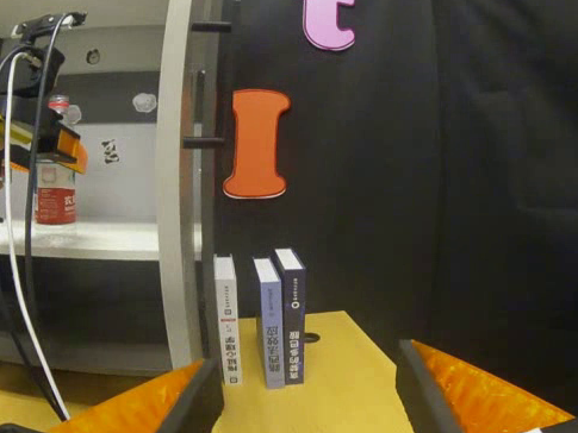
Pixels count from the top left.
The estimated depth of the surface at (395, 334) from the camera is 1046 mm.
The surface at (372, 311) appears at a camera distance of 1020 mm.
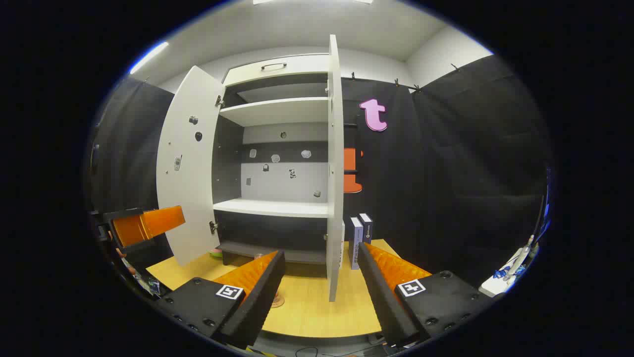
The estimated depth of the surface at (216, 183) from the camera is 556 mm.
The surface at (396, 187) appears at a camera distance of 907 mm.
